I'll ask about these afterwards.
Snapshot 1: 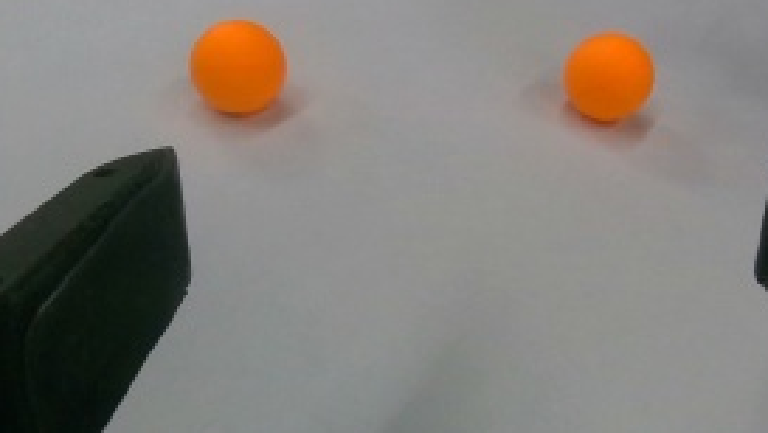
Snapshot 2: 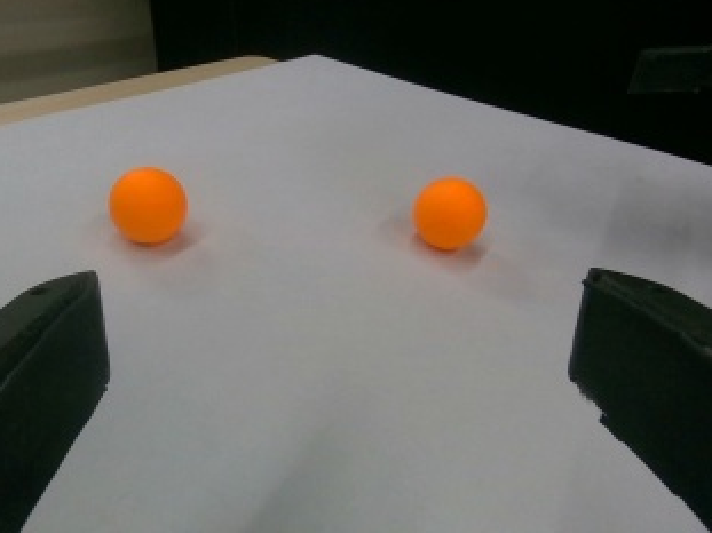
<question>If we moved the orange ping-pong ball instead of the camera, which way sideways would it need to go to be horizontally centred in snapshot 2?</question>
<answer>right</answer>
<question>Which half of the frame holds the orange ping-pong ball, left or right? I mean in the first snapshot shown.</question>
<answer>left</answer>
